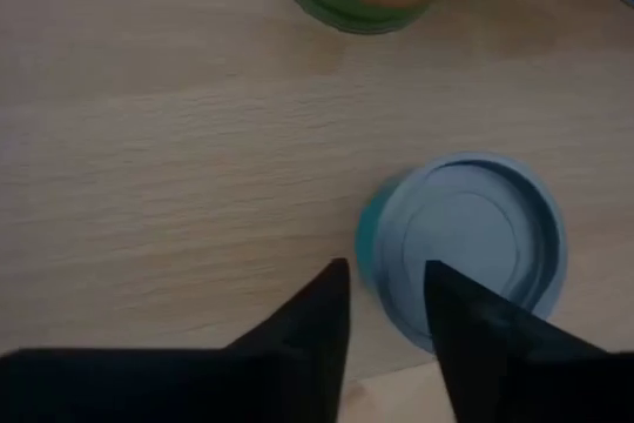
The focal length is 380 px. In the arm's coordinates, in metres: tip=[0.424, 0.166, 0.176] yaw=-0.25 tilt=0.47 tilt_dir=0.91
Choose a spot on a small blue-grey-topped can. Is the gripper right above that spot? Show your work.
Small blue-grey-topped can: at (470, 248)
Going straight down, the gripper lands at: (394, 280)
Offset right in the image ≈ 0.021 m
Offset up in the image ≈ 0.010 m
Image right, in the arm's axes = (cos(yaw), sin(yaw)) = (cos(-0.25), sin(-0.25)) = (0.969, -0.247)
Image up, in the arm's axes = (-sin(yaw), cos(yaw)) = (0.247, 0.969)
Move = offset right × image right + offset up × image up = 0.021 × (0.969, -0.247) + 0.010 × (0.247, 0.969) = (0.023, 0.005) m
Goal = tip + move = (0.424, 0.166) + (0.023, 0.005) = (0.447, 0.171) m
Length of the move = √(0.023² + 0.005²) = 0.024 m
Lined up (within 0.02 m)? 0.024 ≥ 0.02, so no
